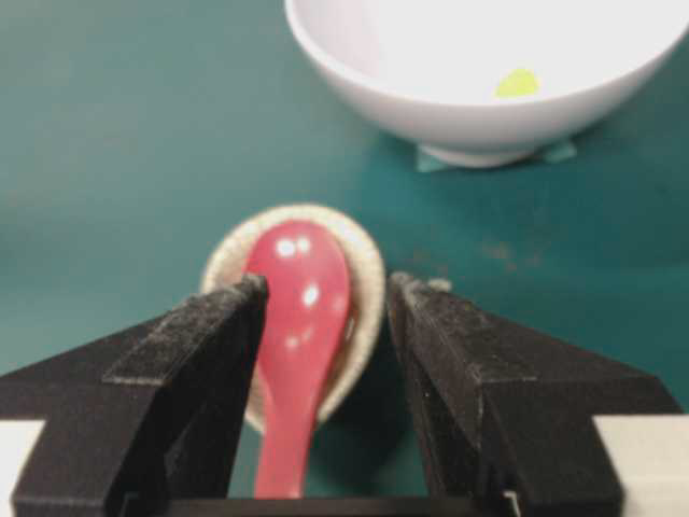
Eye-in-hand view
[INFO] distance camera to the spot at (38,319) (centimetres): 28
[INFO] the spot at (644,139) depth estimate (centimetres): 30
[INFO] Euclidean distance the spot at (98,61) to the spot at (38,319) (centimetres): 17
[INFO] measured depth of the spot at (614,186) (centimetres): 29
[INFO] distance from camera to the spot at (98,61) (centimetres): 39
